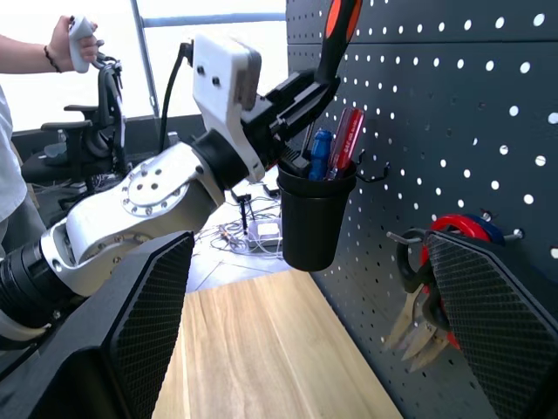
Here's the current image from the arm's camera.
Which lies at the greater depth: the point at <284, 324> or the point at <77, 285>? the point at <284, 324>
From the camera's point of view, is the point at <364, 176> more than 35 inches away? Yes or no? no
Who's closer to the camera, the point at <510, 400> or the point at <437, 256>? the point at <510, 400>
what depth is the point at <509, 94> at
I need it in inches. 7 inches
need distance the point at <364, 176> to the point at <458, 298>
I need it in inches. 11 inches
